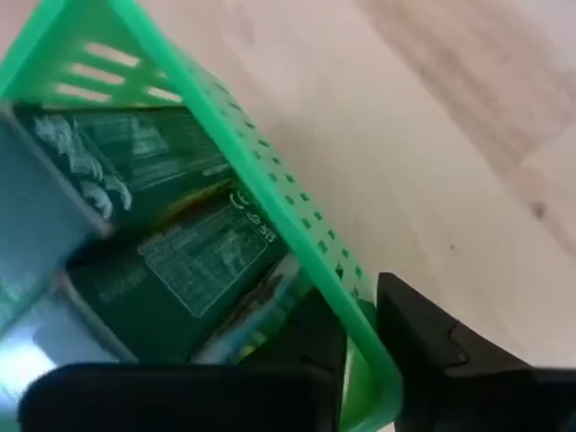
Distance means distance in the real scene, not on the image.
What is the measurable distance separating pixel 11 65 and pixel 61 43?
1.1 centimetres

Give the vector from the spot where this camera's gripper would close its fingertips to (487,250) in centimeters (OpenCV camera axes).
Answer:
(4.4, -0.9, 0.9)

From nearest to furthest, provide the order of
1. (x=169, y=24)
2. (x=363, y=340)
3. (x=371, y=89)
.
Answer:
(x=363, y=340) < (x=371, y=89) < (x=169, y=24)

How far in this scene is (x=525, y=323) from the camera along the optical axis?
0.371 feet

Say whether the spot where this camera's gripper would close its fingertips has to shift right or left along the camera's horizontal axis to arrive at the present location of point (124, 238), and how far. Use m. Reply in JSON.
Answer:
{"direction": "left", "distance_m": 0.060}

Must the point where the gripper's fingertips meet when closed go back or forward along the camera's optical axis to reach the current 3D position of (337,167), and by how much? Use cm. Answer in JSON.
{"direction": "forward", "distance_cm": 3.0}

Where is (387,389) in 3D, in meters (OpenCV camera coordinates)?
(0.020, 0.035, 0.077)

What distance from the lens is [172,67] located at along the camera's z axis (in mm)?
79

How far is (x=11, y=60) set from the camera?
88 millimetres

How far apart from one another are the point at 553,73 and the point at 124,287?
0.13m

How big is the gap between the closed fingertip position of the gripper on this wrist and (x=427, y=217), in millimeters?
38

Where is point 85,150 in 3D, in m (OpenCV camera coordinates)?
(-0.050, -0.016, 0.100)

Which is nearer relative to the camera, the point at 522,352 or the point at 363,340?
the point at 363,340

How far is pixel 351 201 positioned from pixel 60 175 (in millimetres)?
86

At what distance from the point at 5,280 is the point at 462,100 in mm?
137

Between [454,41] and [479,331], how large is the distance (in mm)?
93

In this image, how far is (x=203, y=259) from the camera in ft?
0.38

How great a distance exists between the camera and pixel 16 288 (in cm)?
9.9

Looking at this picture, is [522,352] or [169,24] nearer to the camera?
[522,352]

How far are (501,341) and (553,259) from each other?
0.03 meters

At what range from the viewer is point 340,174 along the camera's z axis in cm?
13.8

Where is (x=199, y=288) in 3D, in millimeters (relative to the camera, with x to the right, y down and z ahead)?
(-24, 20, 110)

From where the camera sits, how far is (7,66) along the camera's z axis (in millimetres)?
89

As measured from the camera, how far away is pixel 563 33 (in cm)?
10.7

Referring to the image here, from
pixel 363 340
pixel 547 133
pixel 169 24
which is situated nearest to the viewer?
pixel 363 340

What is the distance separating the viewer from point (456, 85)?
0.395 feet

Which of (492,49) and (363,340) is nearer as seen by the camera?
(363,340)
